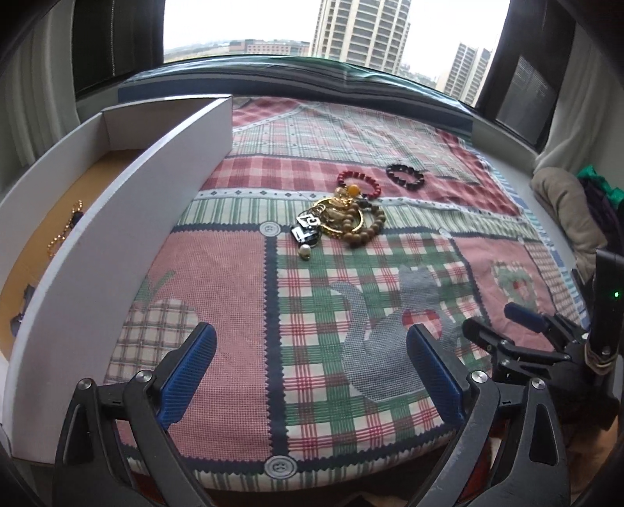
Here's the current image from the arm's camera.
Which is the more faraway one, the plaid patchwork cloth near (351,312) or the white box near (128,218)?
plaid patchwork cloth
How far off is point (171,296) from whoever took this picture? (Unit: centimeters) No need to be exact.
20
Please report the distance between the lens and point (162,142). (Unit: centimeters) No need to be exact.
19
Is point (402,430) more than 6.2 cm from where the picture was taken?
Yes.
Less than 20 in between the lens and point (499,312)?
Yes.
